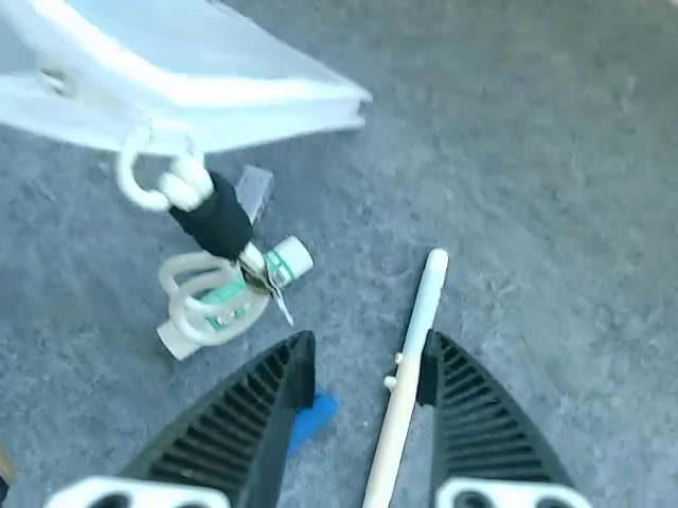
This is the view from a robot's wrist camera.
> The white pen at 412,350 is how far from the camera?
Its depth is about 245 millimeters.
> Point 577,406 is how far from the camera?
Its depth is about 250 millimeters.
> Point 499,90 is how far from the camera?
Its depth is about 321 millimeters.
